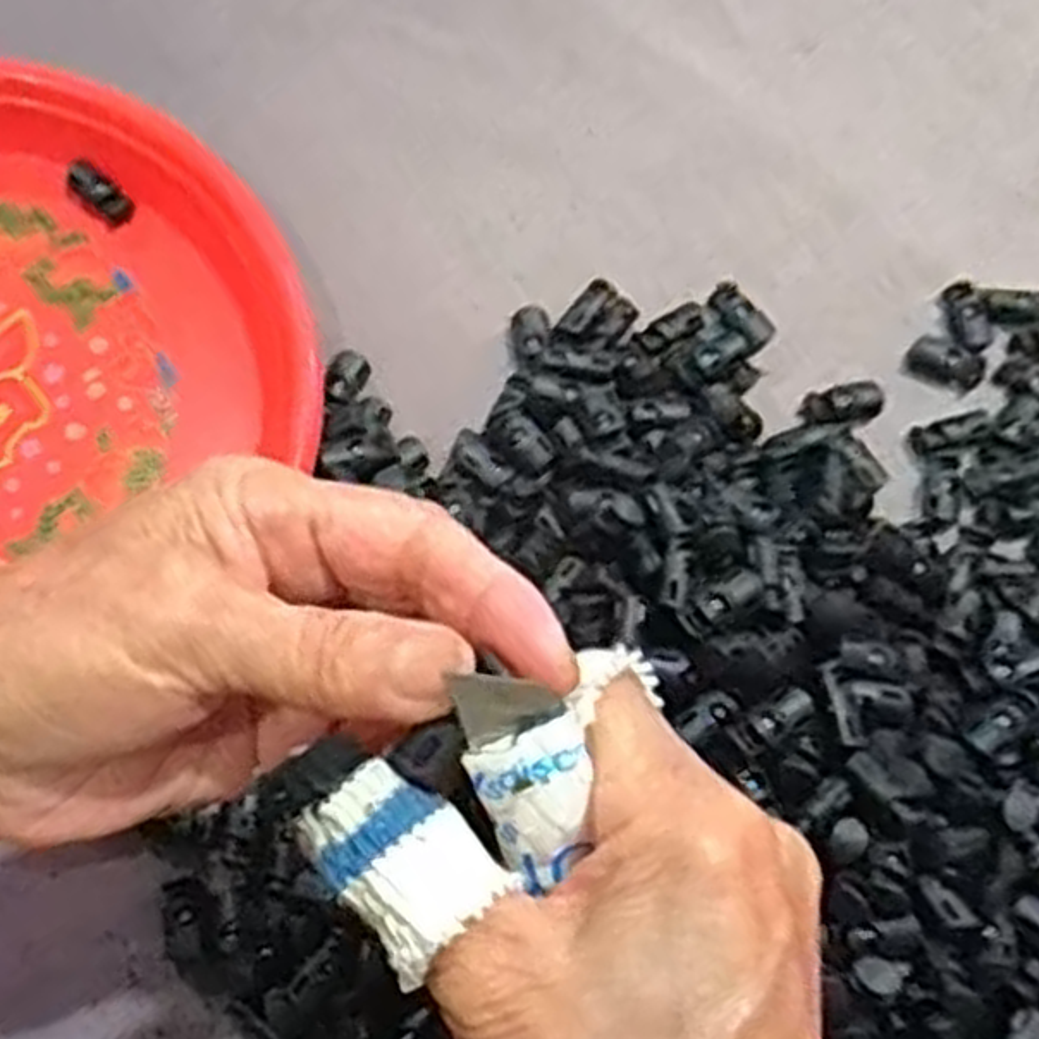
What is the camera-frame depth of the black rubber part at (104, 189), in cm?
46.6
